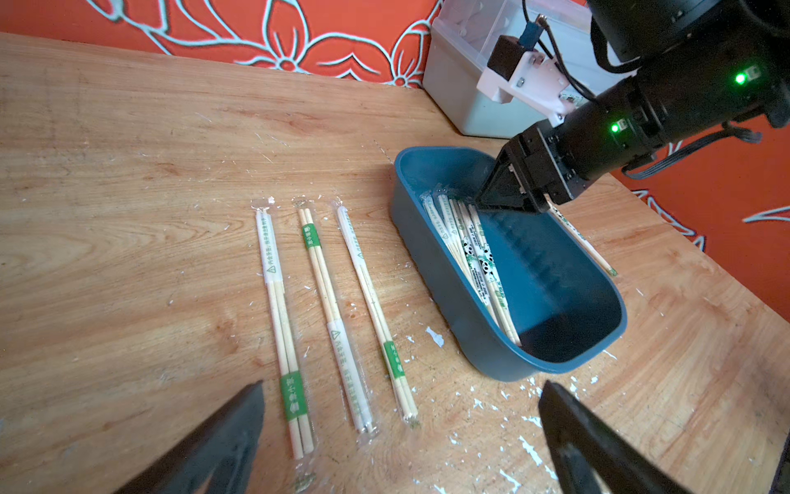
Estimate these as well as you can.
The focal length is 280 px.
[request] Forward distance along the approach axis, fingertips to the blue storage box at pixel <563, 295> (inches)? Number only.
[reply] 7
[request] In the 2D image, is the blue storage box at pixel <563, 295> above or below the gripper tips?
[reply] above
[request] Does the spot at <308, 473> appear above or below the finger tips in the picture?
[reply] below
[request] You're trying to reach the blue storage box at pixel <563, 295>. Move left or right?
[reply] right
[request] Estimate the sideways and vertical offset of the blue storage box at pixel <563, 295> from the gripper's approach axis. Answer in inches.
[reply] right by 7; down by 4
